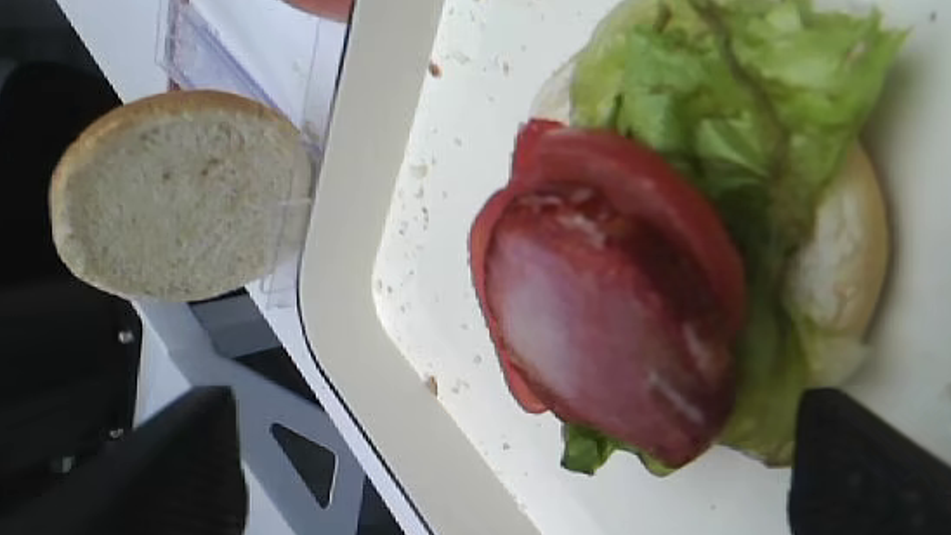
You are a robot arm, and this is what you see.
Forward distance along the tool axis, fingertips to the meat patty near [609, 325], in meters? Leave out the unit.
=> 0.022
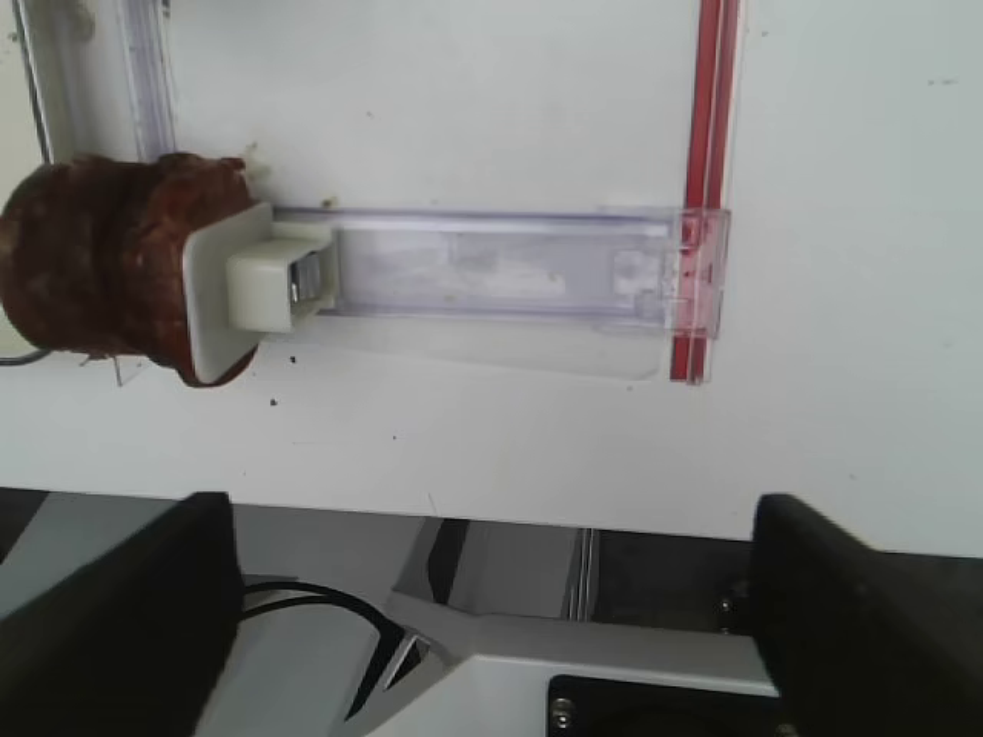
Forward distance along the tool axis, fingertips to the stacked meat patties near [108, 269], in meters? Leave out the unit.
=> 0.081
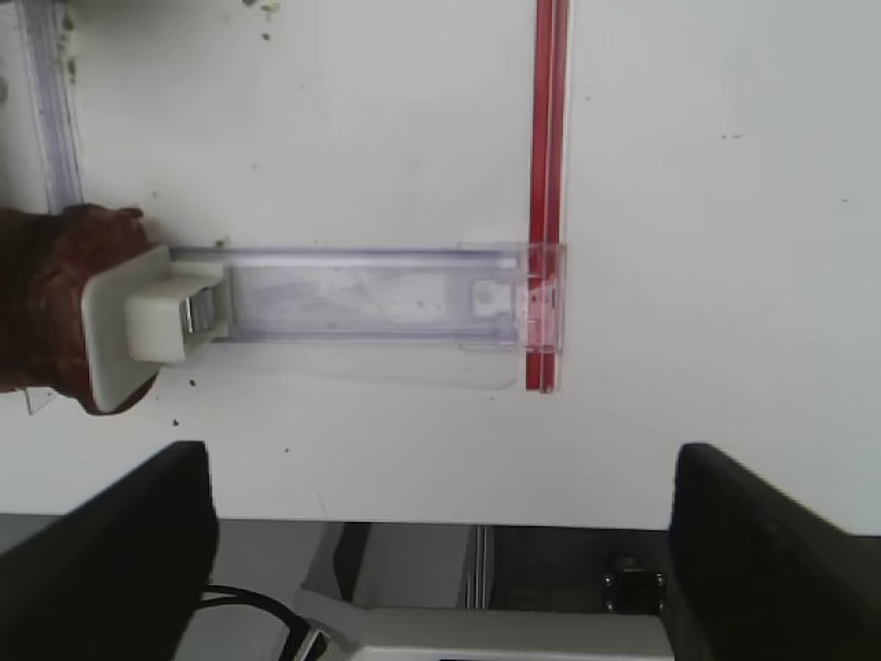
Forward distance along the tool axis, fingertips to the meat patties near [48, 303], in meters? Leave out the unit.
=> 0.071
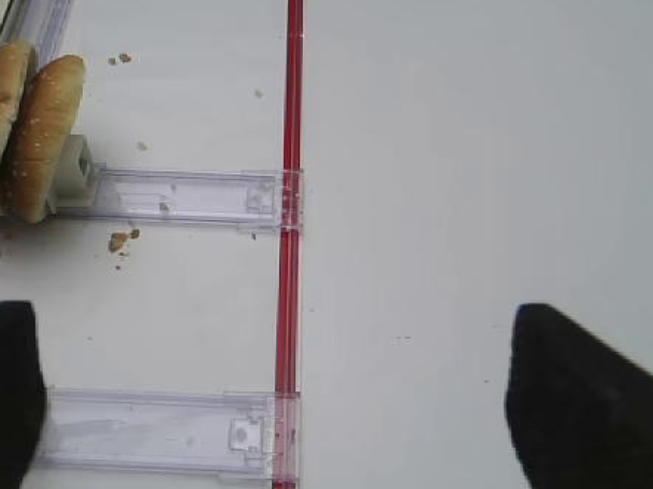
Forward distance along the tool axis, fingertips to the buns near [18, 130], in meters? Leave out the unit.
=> 0.222
